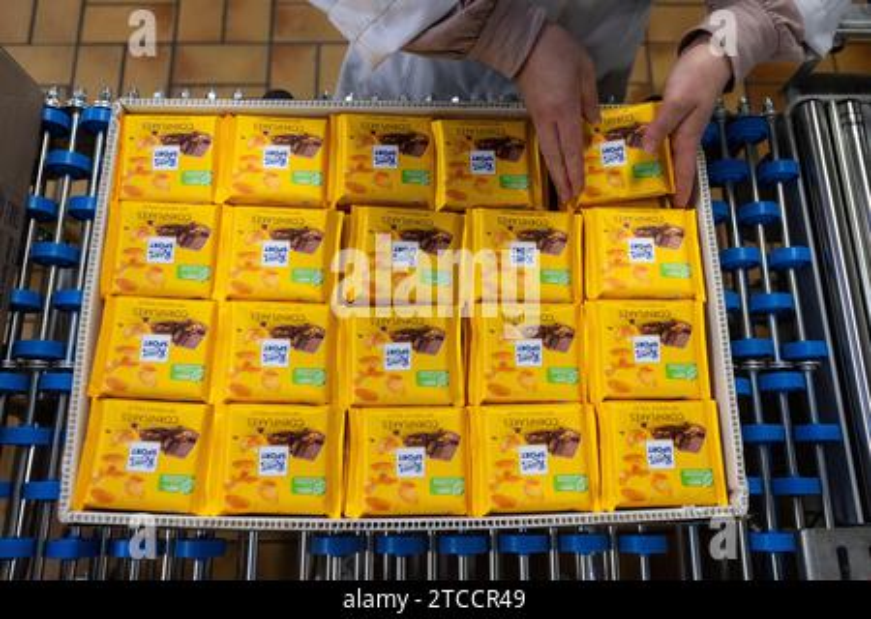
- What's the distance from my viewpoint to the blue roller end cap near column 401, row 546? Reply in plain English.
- That's 987 mm.
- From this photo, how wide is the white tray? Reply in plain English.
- Roughly 357 mm.
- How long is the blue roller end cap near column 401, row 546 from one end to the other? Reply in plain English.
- My estimate is 44 mm.
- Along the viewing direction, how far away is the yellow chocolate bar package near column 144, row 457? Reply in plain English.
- 954 mm or so.
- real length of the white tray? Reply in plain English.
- About 547 mm, I think.
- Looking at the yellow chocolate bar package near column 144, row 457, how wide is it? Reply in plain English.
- Something like 92 mm.
